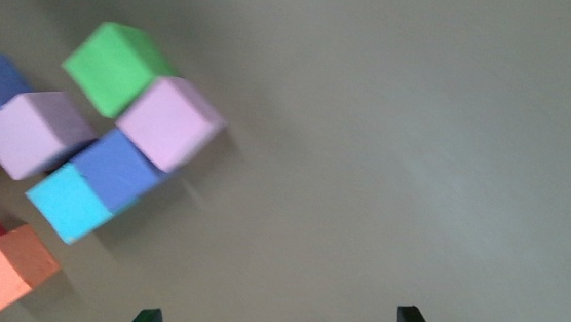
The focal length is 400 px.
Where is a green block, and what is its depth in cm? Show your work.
Pixel: (118, 61)
Endpoints: (92, 34), (139, 94)
Apparent span = √((139 − 92)² + (94 − 34)²) = 76 px
Actual span ≈ 6.4 cm
Distance = focal length × actual span / apparent span = 400 × 6.4 / 76 = 33.7 cm
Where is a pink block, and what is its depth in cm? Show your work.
Pixel: (172, 122)
Endpoints: (142, 151), (199, 94)
Apparent span = √((199 − 142)² + (151 − 94)²) = 81 px
Actual span ≈ 7.7 cm
Distance = focal length × actual span / apparent span = 400 × 7.7 / 81 = 38.0 cm
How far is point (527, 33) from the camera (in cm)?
38.4
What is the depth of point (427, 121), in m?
0.41
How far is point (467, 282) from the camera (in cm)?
43.8
